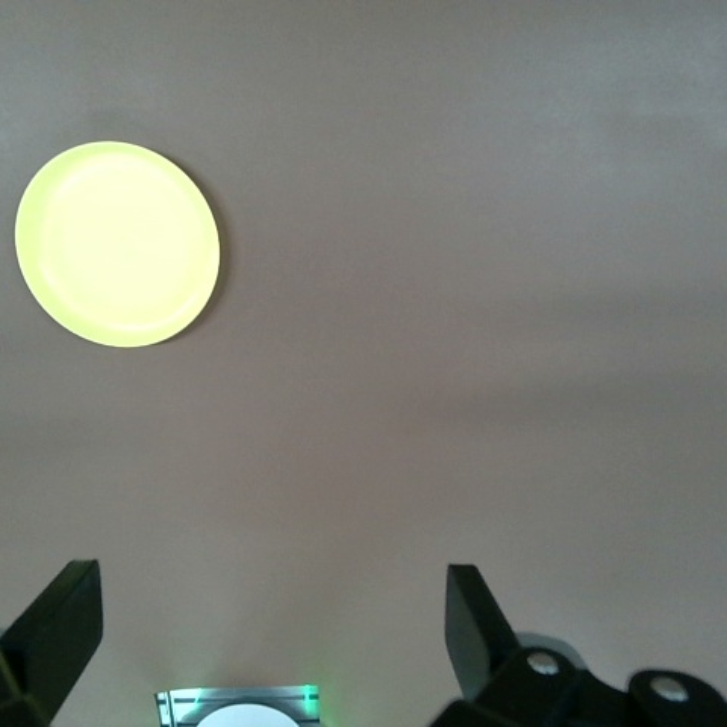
The estimated width of the yellow plate is 18.5cm.
By my estimate, the yellow plate is 54.7cm from the camera.
